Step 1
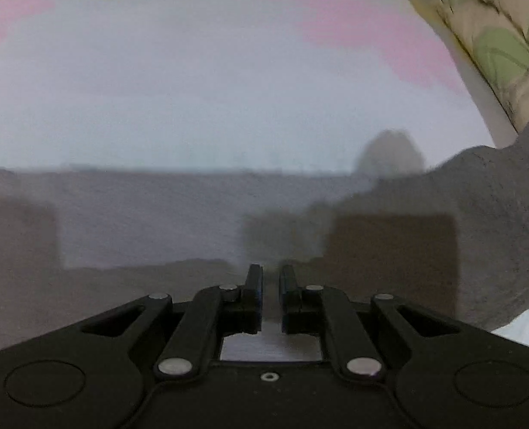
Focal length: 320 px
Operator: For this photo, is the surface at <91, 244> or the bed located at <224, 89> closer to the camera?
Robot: the surface at <91, 244>
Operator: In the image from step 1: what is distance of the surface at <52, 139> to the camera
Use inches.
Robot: 7.4 inches
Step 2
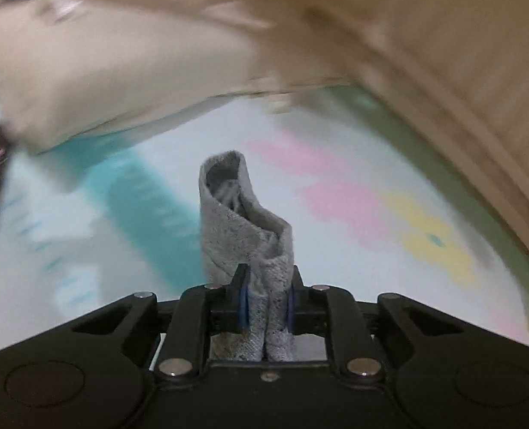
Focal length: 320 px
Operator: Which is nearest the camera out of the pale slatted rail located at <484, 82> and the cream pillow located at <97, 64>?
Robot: the cream pillow
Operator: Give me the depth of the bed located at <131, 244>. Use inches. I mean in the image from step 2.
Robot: 12.1 inches
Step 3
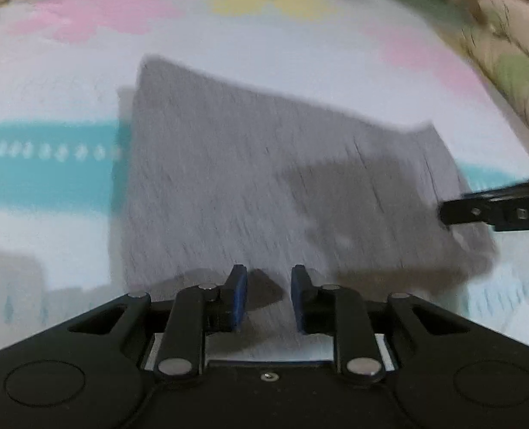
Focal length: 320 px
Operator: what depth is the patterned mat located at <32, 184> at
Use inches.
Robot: 8.2 inches
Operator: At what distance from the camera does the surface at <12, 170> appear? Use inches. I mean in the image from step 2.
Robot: 10.3 inches
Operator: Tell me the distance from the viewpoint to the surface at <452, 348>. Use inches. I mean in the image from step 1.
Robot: 2.4 inches
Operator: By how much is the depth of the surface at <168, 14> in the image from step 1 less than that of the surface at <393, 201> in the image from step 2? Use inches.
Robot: 18.6 inches
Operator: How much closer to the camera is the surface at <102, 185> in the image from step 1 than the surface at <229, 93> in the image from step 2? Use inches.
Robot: 17.7 inches
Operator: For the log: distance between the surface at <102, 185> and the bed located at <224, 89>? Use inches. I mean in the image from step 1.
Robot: 5.2 inches
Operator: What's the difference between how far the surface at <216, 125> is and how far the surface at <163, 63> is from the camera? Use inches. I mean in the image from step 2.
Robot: 5.5 inches
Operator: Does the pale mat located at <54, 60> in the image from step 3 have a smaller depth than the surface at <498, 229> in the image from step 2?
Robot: yes
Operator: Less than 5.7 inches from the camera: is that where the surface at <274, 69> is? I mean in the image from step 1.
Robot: no
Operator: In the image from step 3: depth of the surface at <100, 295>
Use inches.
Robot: 7.2 inches
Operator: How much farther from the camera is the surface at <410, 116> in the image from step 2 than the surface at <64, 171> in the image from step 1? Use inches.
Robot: 41.4 inches
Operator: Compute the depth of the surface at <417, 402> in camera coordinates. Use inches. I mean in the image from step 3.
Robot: 1.9 inches
